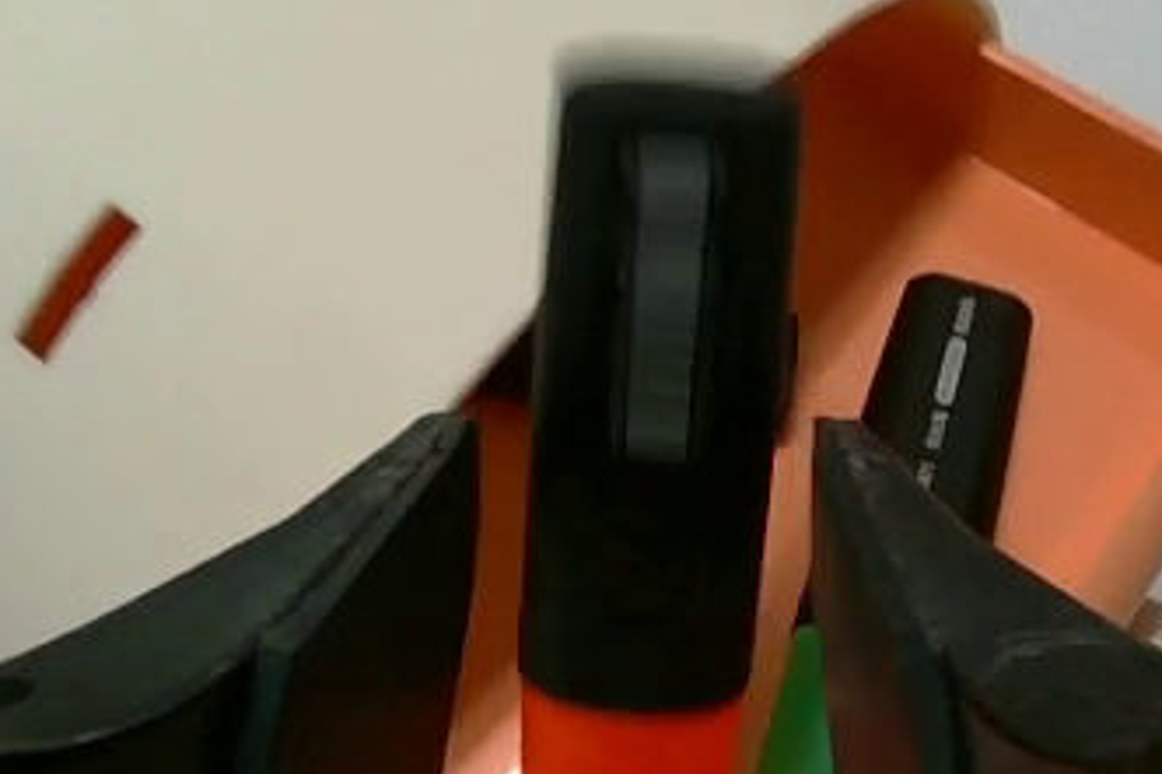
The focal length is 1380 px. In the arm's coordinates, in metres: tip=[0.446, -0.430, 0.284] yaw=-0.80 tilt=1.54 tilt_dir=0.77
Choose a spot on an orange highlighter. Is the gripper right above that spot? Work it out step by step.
Orange highlighter: at (645, 530)
Going straight down, the gripper lands at: (638, 448)
Gap right in the picture: about 0.001 m
Gap up in the picture: about -0.008 m
Picture right, in the arm's axes = (cos(yaw), sin(yaw)) = (cos(-0.80), sin(-0.80)) = (0.697, -0.717)
Picture up, in the arm's axes = (-sin(yaw), cos(yaw)) = (0.717, 0.697)
Move = gap right * picture right + gap up * picture up = 0.001 * (0.697, -0.717) + (-0.008) * (0.717, 0.697) = (-0.005, -0.006) m
Goal = tip + move = (0.446, -0.430) + (-0.005, -0.006) = (0.441, -0.436) m
Distance to move = sqrt((-0.005)^2 + (-0.006)^2) = 0.008 m
Lined up (within 0.02 m)? 0.008 < 0.02, so yes
